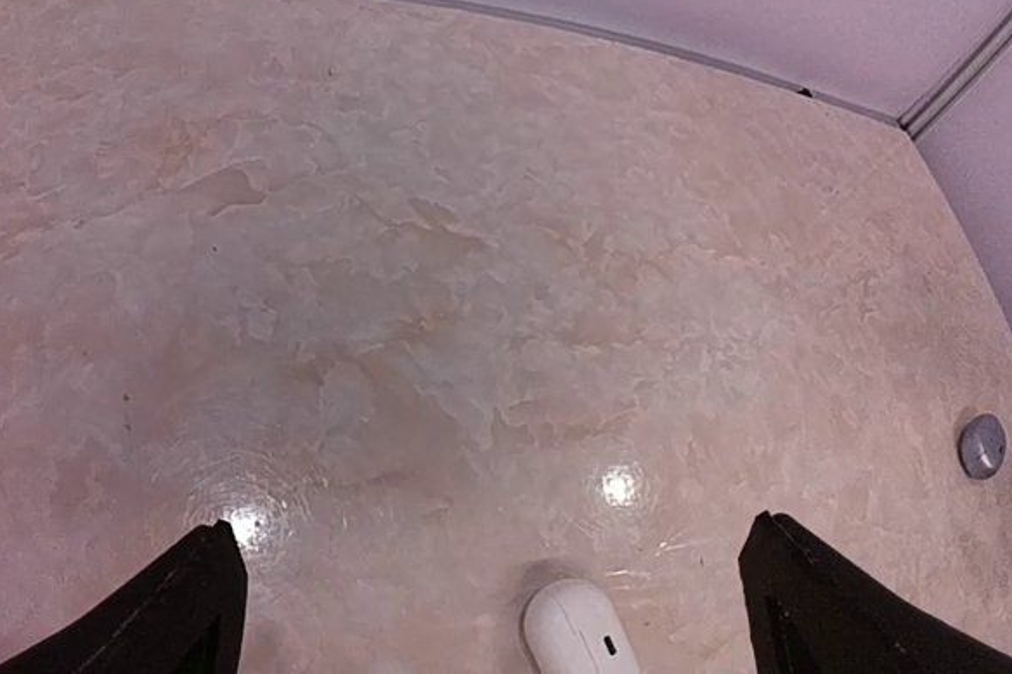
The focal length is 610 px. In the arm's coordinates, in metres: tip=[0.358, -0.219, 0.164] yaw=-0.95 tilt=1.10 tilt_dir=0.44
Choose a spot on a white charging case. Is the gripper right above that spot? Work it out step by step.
White charging case: pixel (576, 635)
Going straight down, the gripper lands at: (362, 603)
Offset right in the image ≈ 0.083 m
Offset up in the image ≈ -0.014 m
Image right, in the arm's axes = (cos(yaw), sin(yaw)) = (cos(-0.95), sin(-0.95)) = (0.582, -0.813)
Image up, in the arm's axes = (-sin(yaw), cos(yaw)) = (0.813, 0.582)
Move = offset right × image right + offset up × image up = 0.083 × (0.582, -0.813) + (-0.014) × (0.813, 0.582) = (0.037, -0.076) m
Goal = tip + move = (0.358, -0.219) + (0.037, -0.076) = (0.395, -0.295) m
Length of the move = √(0.037² + (-0.076)²) = 0.085 m
Lined up (within 0.02 m)? 0.085 ≥ 0.02, so no
